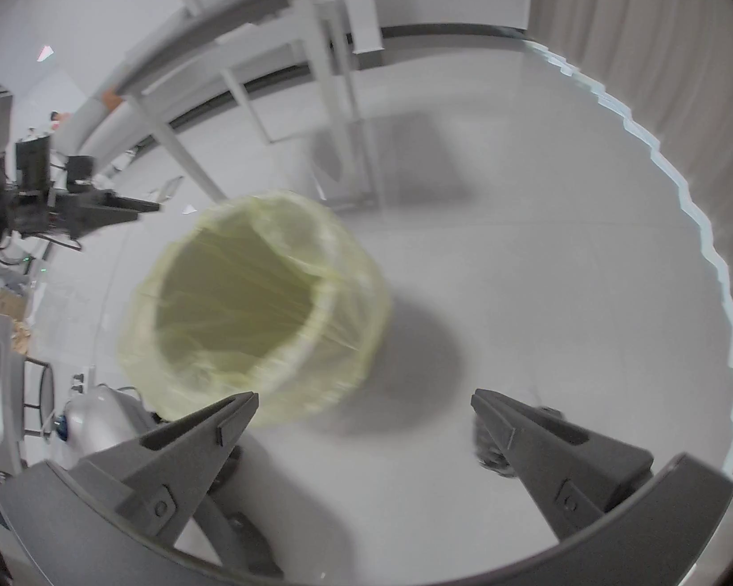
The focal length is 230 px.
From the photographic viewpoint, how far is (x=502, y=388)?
1.077 feet

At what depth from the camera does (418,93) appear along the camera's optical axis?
669mm

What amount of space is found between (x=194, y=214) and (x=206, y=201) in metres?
0.06

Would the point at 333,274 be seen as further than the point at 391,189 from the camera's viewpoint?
No

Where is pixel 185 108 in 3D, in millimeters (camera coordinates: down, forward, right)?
(-1050, 865, -1050)

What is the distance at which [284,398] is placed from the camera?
0.539 ft

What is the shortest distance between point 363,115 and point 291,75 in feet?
2.69

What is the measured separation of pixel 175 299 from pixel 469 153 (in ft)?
2.23

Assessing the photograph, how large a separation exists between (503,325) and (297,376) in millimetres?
347

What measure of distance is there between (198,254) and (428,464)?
445mm

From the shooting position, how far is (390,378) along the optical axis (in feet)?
1.20

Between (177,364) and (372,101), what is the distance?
94.5 centimetres

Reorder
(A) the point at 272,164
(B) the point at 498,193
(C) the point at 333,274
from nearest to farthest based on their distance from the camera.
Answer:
(C) the point at 333,274 → (B) the point at 498,193 → (A) the point at 272,164

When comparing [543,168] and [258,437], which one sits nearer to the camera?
[258,437]

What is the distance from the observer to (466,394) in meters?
0.34

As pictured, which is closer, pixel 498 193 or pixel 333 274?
pixel 333 274

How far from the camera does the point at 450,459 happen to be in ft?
0.99

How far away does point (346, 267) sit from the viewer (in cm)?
18.0

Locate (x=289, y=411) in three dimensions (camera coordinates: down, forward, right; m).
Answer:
(0.098, 0.173, -0.063)

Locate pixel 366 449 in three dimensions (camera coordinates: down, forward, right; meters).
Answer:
(0.252, 0.330, 0.001)

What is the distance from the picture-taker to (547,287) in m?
0.36

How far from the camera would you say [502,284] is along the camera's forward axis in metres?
0.38

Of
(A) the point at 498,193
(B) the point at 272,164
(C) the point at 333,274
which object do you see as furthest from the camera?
(B) the point at 272,164
